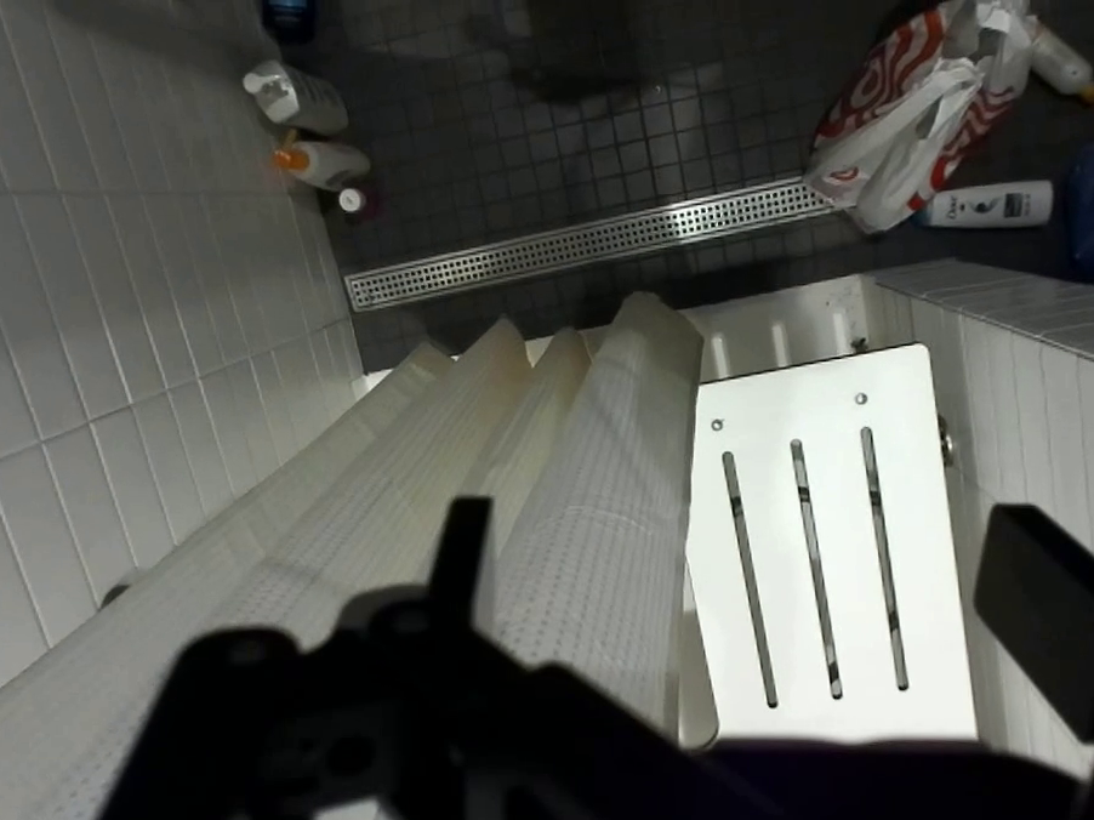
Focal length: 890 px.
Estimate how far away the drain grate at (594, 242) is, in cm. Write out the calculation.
Actual size ≈ 88.7 cm
Endpoints: (348, 297), (823, 192)
Apparent size = √((823 − 348)² + (297 − 192)²) = 486 px
Depth = focal length × actual size ÷ apparent size = 890 × 88.7 ÷ 486 = 162.4 cm
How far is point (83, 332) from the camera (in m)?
0.930
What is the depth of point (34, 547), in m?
0.815
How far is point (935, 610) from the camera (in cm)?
122.3
